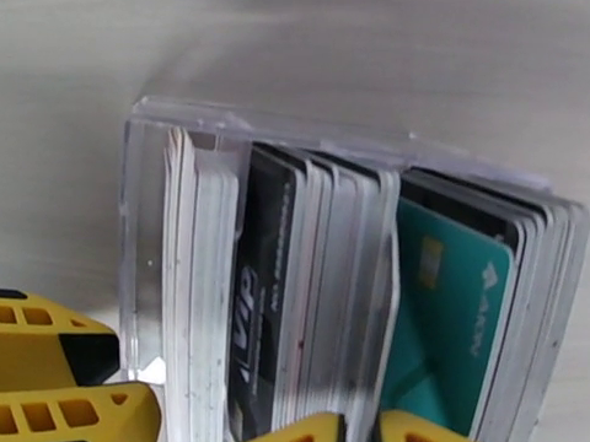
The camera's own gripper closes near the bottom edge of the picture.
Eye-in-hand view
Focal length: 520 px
- end effector to the teal card seen at (452,325) axial (inches): 0.5
- the teal card seen at (452,325) left/right from fingers (inches): right: 0.5
